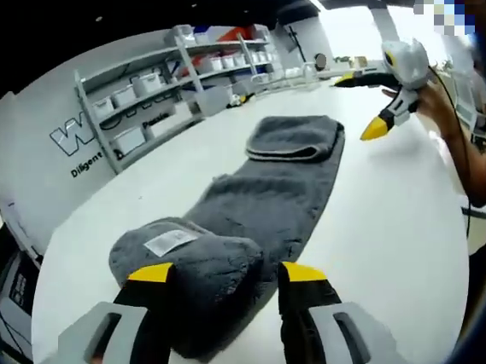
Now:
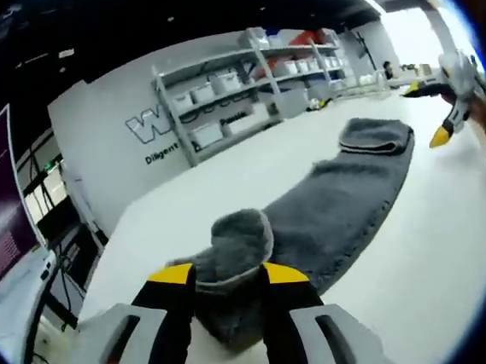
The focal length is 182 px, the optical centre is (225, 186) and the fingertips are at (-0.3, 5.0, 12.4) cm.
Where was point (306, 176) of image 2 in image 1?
[200, 197]
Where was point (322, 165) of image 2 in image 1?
[219, 183]
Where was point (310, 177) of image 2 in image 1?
[204, 200]
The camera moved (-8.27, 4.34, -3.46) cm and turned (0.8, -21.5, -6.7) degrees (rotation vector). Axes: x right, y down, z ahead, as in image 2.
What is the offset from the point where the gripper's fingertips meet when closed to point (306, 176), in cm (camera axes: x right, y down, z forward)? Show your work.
In image 1: (200, 197)
Lens distortion: too large to triangulate
Estimated depth ≈ 31.3 cm
Right of the camera ≈ 14.8 cm
Down from the camera ≈ -2.0 cm
From the fingertips = (right, down, depth) − fingertips = (14.8, -2.0, 31.3) − (-0.3, 5.0, 12.4) = (15.1, -7.0, 18.9) cm
Between the fingers? no
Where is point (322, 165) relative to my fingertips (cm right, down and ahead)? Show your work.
In image 1: (219, 183)
Lens distortion: too large to triangulate
Estimated depth ≈ 30.1 cm
Right of the camera ≈ 17.8 cm
Down from the camera ≈ -3.9 cm
From the fingertips = (right, down, depth) − fingertips = (17.8, -3.9, 30.1) − (-0.3, 5.0, 12.4) = (18.1, -8.9, 17.7) cm
Between the fingers? no
